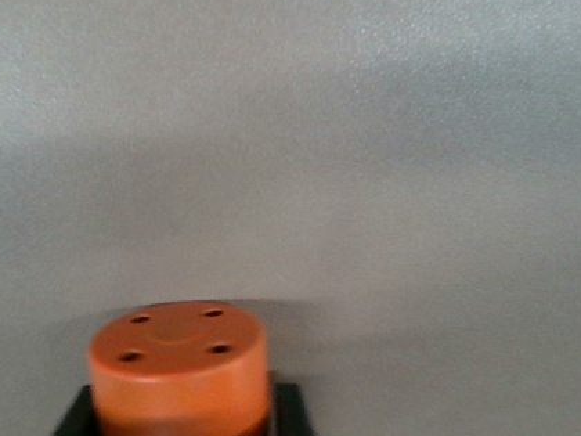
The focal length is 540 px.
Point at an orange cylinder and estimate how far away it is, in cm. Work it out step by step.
Position in the image: (176, 368)
Opposite edges: (100, 421), (269, 417)
Size in pixels = sqrt((269 - 100)**2 + (421 - 417)**2) = 169 px
Physical size ~ 4.1 cm
Depth = focal length * physical size / size in pixels = 540 * 4.1 / 169 = 13.1 cm
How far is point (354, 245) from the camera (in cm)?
15.2
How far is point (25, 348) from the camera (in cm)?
15.9
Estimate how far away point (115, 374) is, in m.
0.12
